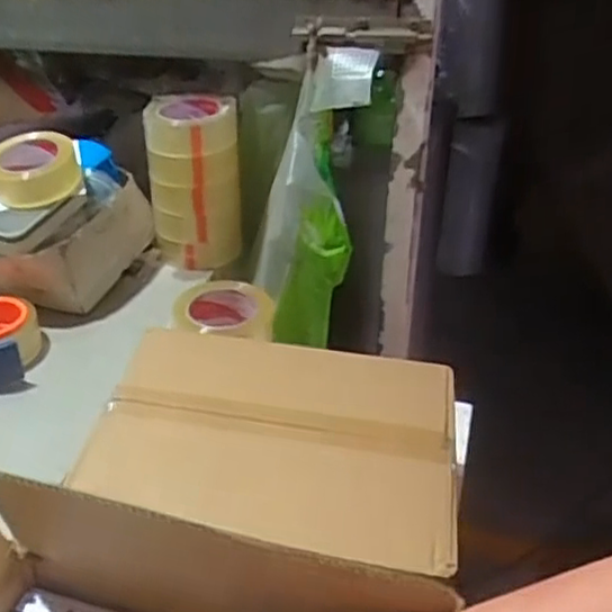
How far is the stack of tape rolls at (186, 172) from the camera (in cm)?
97.4
